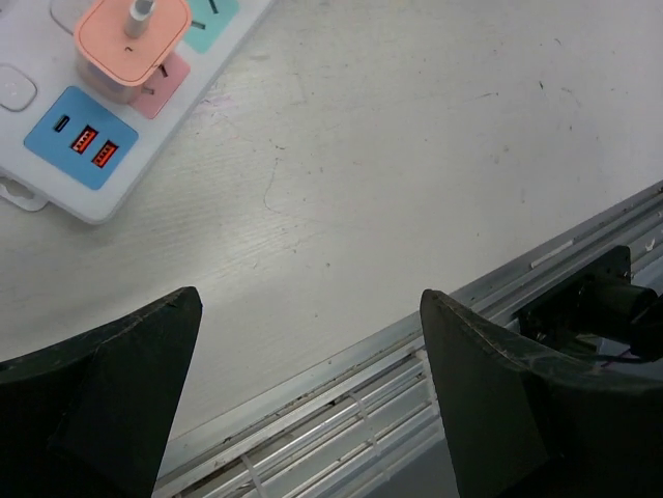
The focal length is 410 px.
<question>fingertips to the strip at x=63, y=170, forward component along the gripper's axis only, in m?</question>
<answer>0.059m.</answer>
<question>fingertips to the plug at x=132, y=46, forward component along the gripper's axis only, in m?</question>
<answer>0.071m.</answer>
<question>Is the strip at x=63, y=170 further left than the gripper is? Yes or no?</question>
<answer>Yes.</answer>
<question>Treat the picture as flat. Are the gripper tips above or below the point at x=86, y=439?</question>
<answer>Above.</answer>
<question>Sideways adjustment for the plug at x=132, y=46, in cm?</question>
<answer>6.6cm to the left.</answer>
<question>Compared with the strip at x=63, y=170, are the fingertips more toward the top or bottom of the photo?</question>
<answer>Bottom.</answer>
